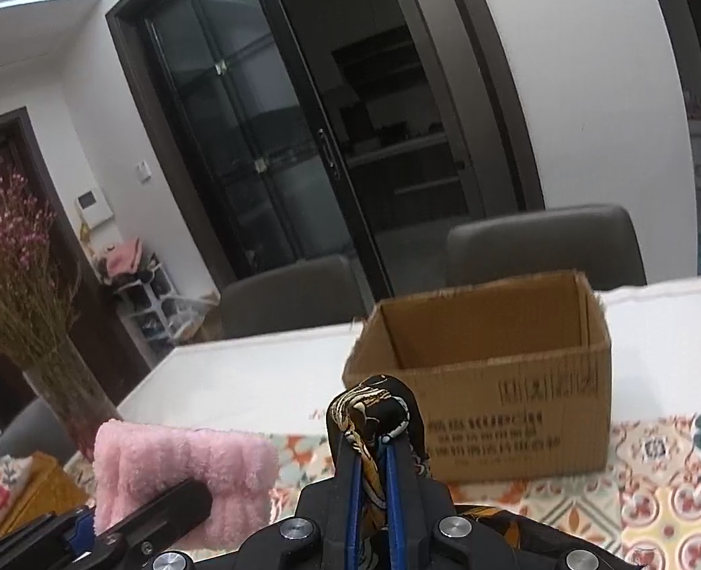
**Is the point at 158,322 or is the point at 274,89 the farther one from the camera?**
The point at 158,322

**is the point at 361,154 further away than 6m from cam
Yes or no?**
No

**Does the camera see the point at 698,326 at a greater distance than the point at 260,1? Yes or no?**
No

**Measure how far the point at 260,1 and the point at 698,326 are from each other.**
~1.76m

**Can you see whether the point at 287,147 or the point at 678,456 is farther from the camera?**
The point at 287,147

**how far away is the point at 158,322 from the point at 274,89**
~1.30m

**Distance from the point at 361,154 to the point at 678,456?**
~3.23m

